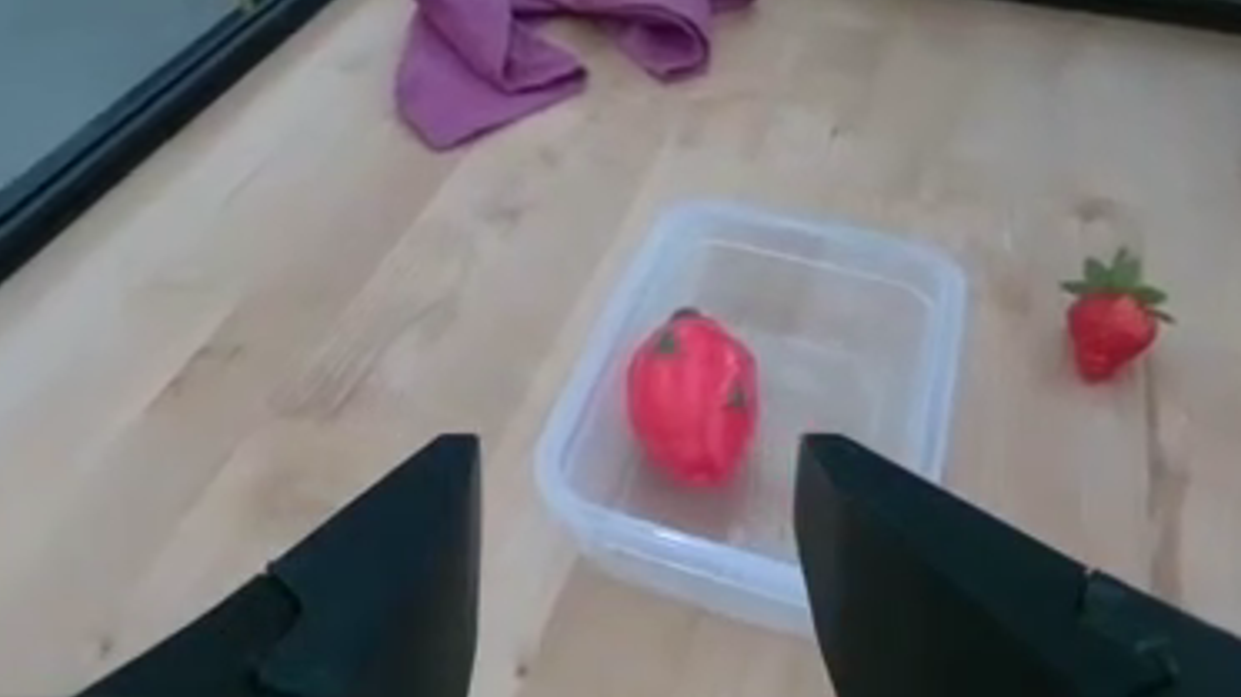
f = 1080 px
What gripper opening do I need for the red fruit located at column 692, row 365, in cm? 5.3
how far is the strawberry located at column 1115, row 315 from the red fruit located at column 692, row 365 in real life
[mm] 181
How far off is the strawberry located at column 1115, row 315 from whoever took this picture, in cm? 42.4
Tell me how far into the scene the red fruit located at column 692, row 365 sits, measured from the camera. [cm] 37.7
